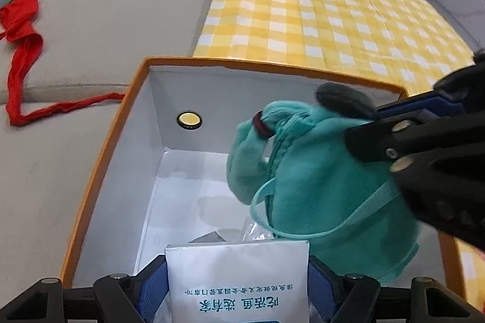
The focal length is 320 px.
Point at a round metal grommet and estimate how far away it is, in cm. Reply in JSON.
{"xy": [190, 119], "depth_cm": 27.8}
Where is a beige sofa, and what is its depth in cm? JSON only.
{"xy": [6, 180], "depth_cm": 27.5}
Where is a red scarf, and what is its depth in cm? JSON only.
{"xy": [21, 29], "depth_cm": 39.0}
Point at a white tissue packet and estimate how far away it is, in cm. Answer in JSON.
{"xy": [238, 285], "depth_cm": 13.6}
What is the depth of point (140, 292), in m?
0.10
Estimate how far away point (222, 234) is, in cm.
27.0
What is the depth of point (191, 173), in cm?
30.1
